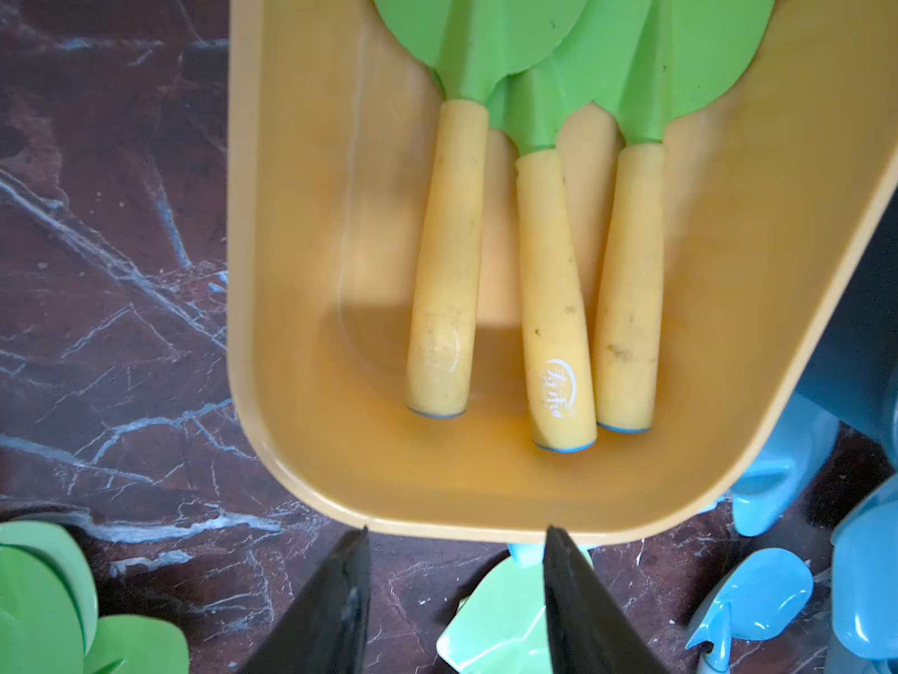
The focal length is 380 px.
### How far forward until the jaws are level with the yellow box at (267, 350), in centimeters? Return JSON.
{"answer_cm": 2.6}

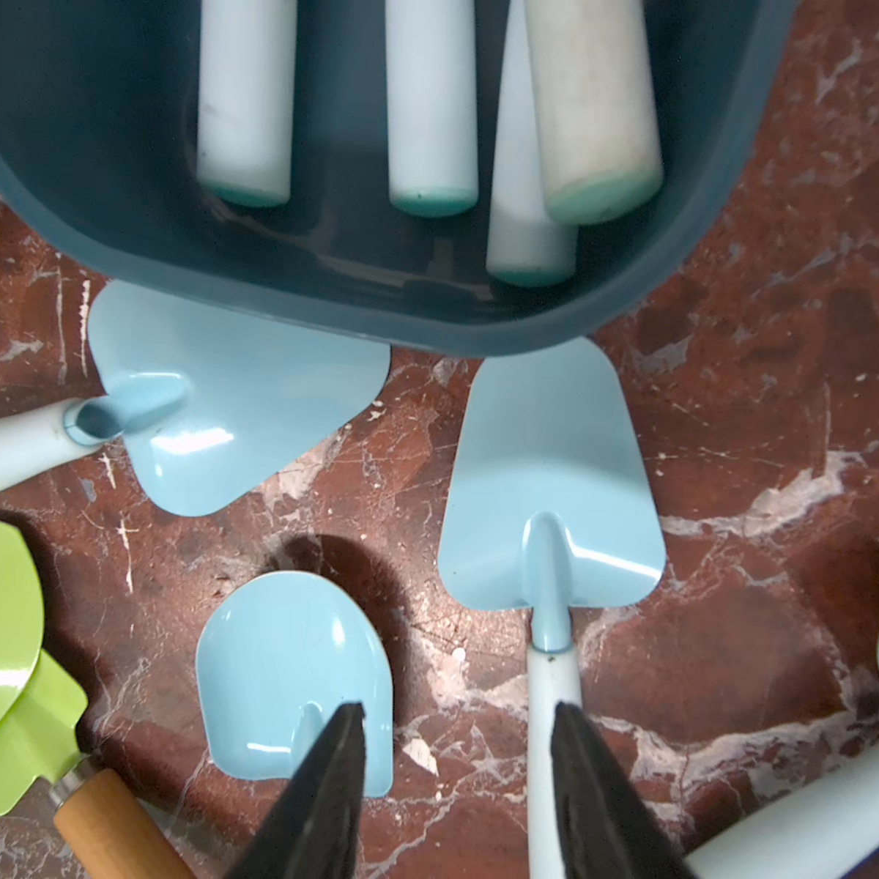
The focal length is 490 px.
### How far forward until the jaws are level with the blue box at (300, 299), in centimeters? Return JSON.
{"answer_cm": 4.1}

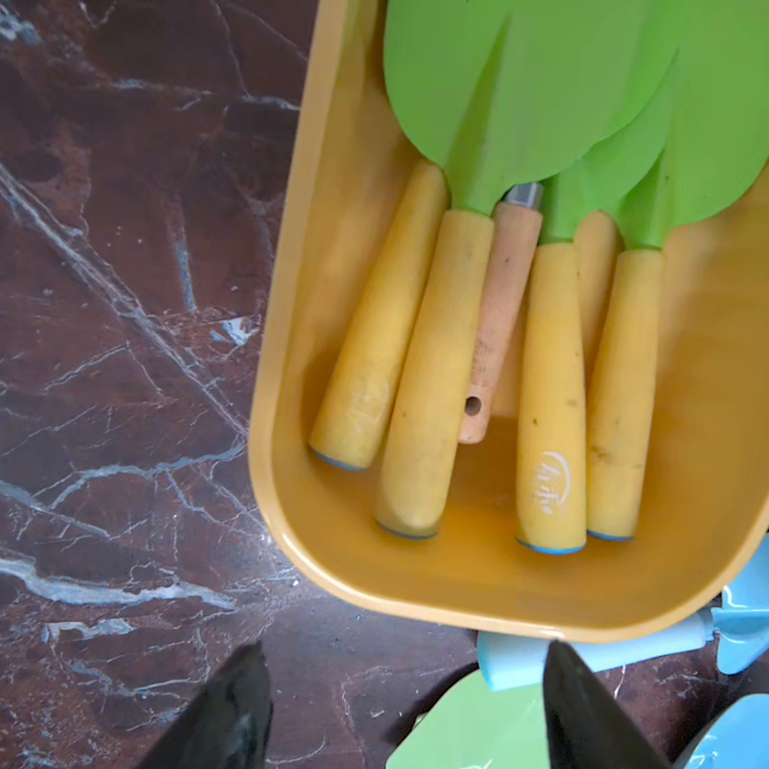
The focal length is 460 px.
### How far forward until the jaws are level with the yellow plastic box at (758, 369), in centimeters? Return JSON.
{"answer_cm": 8.5}

